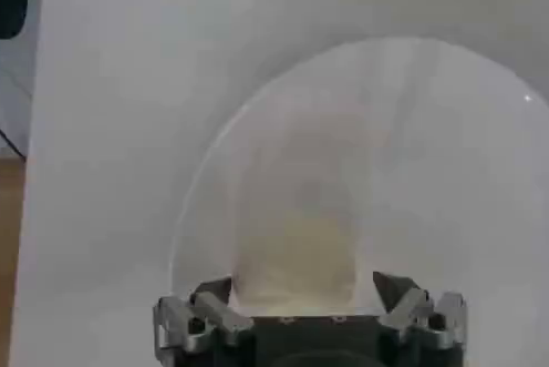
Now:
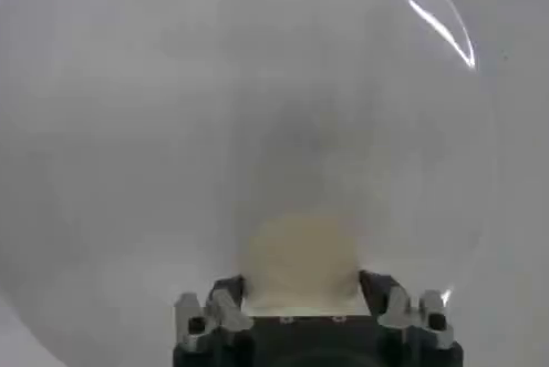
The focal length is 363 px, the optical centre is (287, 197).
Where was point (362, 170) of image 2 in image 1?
[478, 290]
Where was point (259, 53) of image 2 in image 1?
[411, 183]
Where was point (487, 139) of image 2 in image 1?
out of view
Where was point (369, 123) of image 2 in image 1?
[490, 251]
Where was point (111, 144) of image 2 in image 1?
[282, 248]
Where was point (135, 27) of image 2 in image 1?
[318, 153]
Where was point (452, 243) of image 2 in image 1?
[546, 364]
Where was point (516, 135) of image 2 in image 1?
out of view
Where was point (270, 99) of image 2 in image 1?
[413, 222]
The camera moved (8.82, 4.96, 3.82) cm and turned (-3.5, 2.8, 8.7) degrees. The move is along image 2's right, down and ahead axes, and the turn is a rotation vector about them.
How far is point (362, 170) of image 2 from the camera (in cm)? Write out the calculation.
Match in image 1: (478, 290)
Lens distortion: small
Without the rotation = (478, 290) rotated by (3.5, -2.8, -8.7) degrees = (464, 237)
Shift in x = 464 - 362 = 102 px
Pixels from centre = 464 - 287 = 177 px
Depth = (focal length * move right - pixels from centre * move ahead) / shift = (363 * 8.82 - 177 * 3.82) / 102 = (3201.66 - 676.14) / 102 = 2525.52 / 102 = 24.8 cm
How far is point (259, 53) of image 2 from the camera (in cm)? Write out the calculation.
Match in image 1: (411, 183)
Lens distortion: small
Without the rotation = (411, 183) rotated by (3.5, -2.8, -8.7) degrees = (387, 144)
Shift in x = 387 - 259 = 128 px
Pixels from centre = 387 - 287 = 100 px
Depth = (focal length * move right - pixels from centre * move ahead) / shift = (363 * 8.82 - 100 * 3.82) / 128 = (3201.66 - 382) / 128 = 2819.66 / 128 = 22.0 cm
